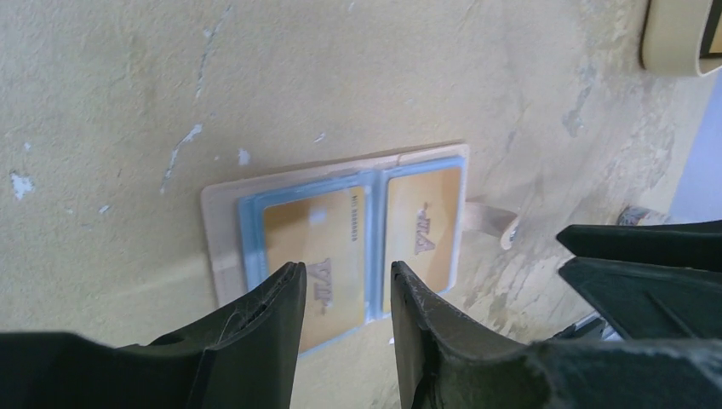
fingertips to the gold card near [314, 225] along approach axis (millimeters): 34
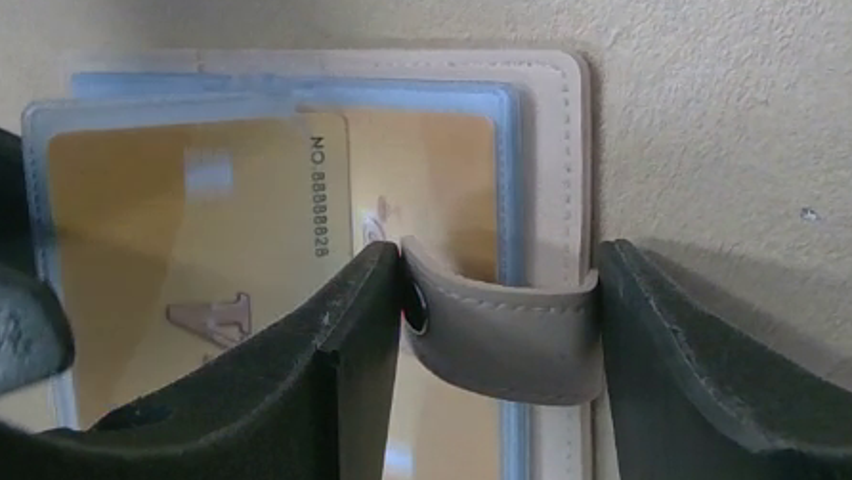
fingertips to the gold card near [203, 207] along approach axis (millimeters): 6
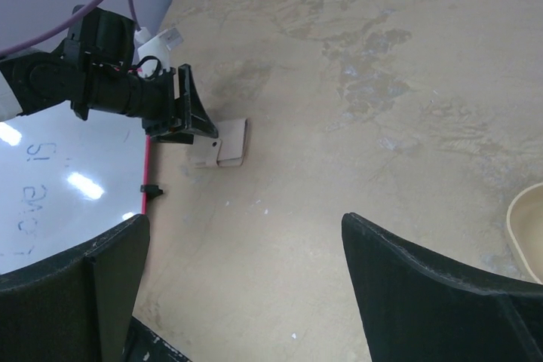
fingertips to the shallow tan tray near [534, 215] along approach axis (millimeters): 88
